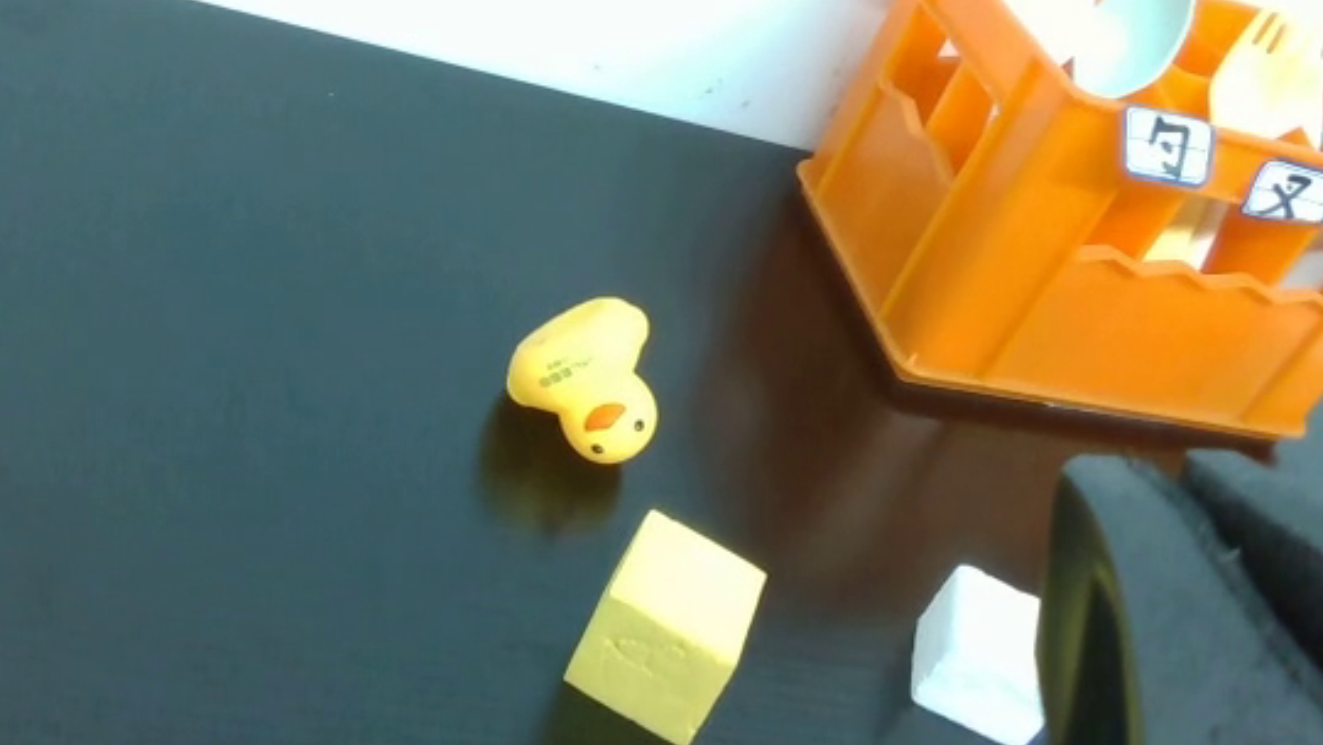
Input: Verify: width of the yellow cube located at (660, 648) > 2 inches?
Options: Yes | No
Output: No
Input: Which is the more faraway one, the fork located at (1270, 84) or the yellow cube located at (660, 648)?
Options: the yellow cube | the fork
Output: the fork
